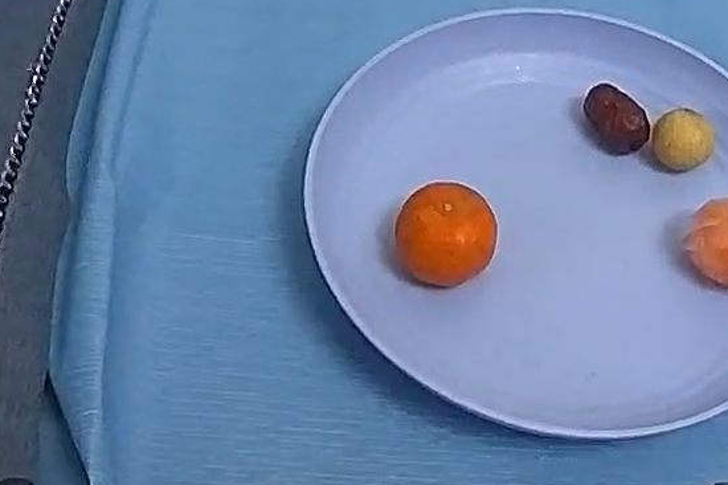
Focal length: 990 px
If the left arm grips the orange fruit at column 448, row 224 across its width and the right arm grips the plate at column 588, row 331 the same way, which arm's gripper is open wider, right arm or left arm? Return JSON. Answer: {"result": "right arm"}
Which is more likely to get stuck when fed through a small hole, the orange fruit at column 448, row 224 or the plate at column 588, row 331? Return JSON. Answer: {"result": "the plate"}
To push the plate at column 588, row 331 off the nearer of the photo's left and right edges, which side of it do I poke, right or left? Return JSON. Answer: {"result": "left"}
